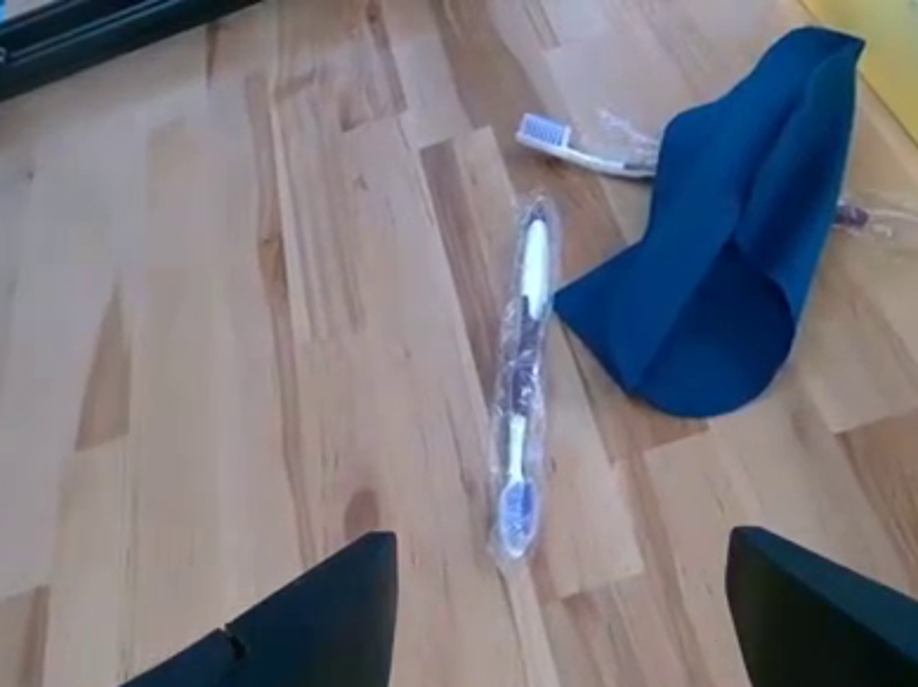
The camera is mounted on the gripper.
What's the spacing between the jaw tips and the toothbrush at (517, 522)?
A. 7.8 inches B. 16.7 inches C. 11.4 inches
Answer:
A.
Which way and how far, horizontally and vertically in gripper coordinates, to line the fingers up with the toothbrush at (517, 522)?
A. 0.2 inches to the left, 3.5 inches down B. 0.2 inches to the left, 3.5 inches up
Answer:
A.
